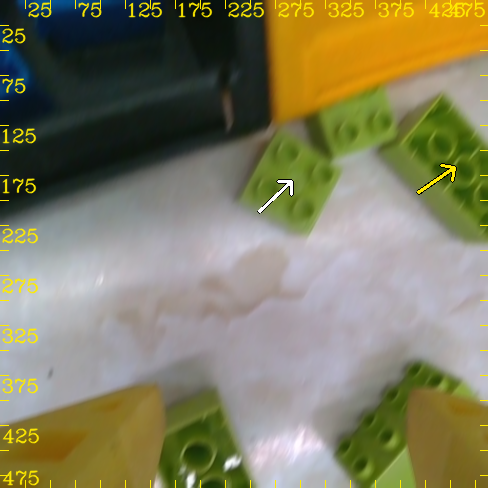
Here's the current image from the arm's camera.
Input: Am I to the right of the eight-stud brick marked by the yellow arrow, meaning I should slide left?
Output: no
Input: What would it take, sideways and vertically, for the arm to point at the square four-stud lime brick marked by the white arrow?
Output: right by 0.2cm and up by 2.7cm
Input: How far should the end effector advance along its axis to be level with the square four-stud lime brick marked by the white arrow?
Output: roughly 9.1cm
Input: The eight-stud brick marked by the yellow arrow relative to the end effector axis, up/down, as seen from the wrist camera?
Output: up by 2.8cm
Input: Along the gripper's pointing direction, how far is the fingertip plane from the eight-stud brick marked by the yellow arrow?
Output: roughly 11.2cm
